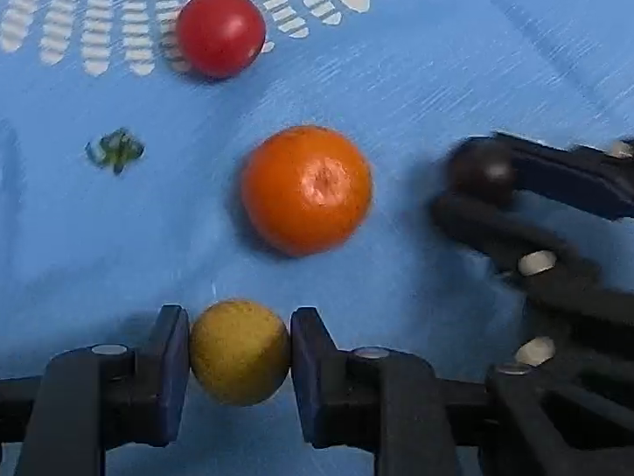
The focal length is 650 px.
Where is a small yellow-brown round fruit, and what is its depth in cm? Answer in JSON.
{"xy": [238, 350], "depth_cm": 12.5}
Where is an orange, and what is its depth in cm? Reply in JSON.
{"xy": [306, 189], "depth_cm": 19.0}
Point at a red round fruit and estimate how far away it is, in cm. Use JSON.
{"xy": [220, 34], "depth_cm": 22.1}
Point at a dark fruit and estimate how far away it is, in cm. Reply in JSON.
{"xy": [481, 171], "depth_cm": 19.1}
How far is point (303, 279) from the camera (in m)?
0.199
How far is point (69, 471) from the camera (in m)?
0.067
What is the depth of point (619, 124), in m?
0.228
